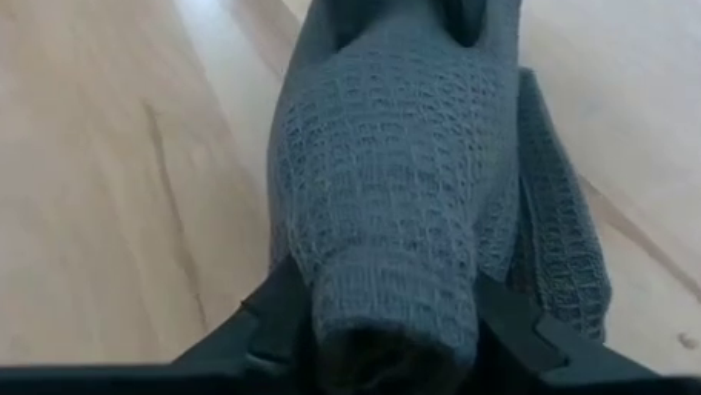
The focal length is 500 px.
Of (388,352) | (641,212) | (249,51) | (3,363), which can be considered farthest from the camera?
(249,51)

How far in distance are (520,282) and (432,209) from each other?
0.180ft

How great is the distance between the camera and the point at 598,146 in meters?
0.158

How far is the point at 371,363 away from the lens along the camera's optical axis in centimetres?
7.5

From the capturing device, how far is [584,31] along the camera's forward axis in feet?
0.642

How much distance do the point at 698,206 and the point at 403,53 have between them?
4.08 inches

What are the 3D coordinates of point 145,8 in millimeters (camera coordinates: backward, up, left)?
(-210, 82, 89)

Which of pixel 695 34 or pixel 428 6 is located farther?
pixel 695 34

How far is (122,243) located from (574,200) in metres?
0.121

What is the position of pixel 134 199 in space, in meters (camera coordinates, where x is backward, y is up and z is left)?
(-0.147, 0.000, 0.064)

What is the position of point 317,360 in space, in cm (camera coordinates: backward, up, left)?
(-7.2, -2.3, 0.5)

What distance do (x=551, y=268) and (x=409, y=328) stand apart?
0.066 m

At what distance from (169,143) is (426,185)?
0.107m

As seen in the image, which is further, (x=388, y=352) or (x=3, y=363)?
(x=3, y=363)

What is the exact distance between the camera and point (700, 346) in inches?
4.69

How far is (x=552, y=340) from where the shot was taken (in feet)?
0.222

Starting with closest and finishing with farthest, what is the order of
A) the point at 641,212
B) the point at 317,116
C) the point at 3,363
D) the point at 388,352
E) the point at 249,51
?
1. the point at 388,352
2. the point at 317,116
3. the point at 3,363
4. the point at 641,212
5. the point at 249,51

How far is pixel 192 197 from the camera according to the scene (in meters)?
0.147

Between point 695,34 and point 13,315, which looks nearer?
point 13,315

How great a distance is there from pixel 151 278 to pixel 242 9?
0.127 metres

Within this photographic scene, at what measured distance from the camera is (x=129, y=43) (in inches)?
7.65

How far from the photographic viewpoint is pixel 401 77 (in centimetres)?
9.5

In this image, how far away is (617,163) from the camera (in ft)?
0.504
